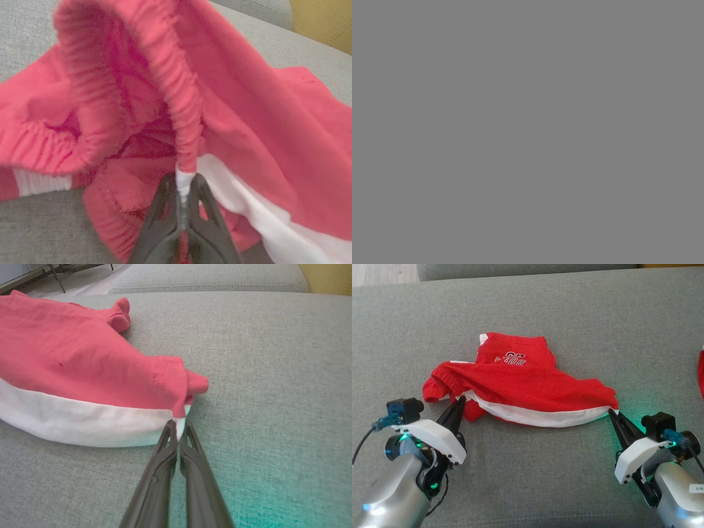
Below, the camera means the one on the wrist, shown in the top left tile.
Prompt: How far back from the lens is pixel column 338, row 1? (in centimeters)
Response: roughly 58.6 cm

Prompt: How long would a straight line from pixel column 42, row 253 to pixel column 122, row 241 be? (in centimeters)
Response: roughly 3.2 cm

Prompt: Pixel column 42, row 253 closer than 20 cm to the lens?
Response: yes

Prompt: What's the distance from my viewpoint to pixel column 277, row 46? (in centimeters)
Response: roughly 33.0 cm

